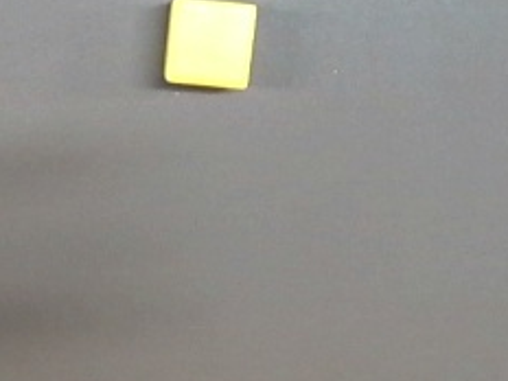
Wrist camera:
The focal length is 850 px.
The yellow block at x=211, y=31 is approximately 51 millimetres in width.
